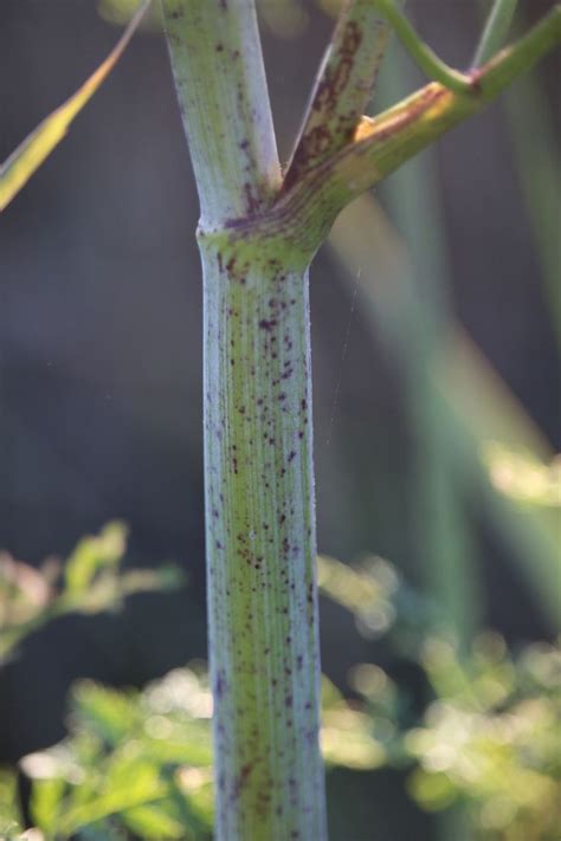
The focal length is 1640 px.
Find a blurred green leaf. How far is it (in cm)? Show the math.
Position in the image: (95, 557)
Edges: (66, 588), (123, 524)
Apparent span = √((123 − 66)² + (588 − 524)²) = 86 px
Physical span ≈ 2.6 cm
Distance = focal length × physical span / apparent span = 1640 × 2.6 / 86 = 49.6 cm
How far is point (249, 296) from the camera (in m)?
0.37
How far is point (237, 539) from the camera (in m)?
0.37
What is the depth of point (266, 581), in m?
0.37
